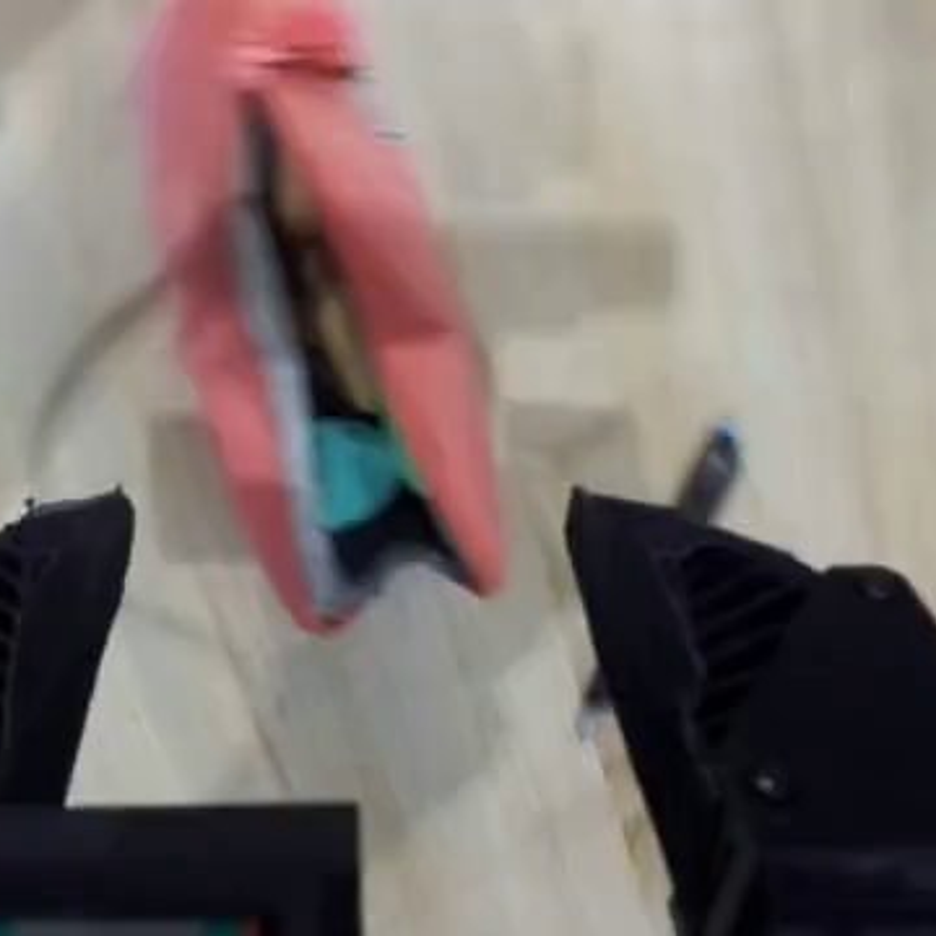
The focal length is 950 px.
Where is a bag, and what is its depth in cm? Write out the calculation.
Location: (323, 336)
Opposite edges: (181, 348), (441, 257)
Apparent span = sqrt((441 - 181)^2 + (348 - 257)^2) = 275 px
Physical span: about 8.6 cm
Distance from the camera = focal length * physical span / apparent span = 950 * 8.6 / 275 = 29.7 cm
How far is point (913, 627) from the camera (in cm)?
12.6
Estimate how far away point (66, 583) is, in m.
0.157
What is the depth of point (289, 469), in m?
0.286
